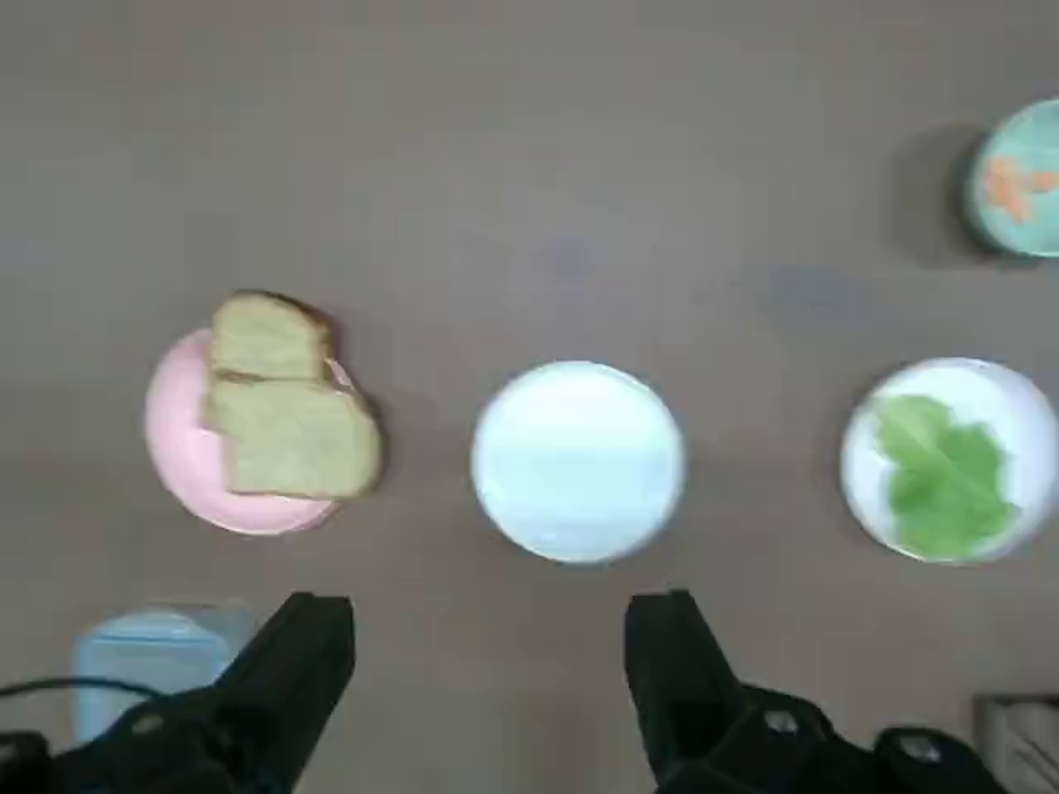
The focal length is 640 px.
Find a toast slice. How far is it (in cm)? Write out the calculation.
Pixel: (300, 437)
Endpoints: (226, 438), (380, 441)
Span in pixels = sqrt((380 - 226)^2 + (441 - 438)^2) = 154 px
True span ≈ 14.1 cm
Distance = focal length * true span / span in pixels = 640 * 14.1 / 154 = 58.6 cm
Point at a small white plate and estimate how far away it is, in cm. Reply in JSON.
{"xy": [987, 392], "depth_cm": 56.8}
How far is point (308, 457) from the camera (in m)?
0.564
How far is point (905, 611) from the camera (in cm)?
60.2
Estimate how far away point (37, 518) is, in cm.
63.3
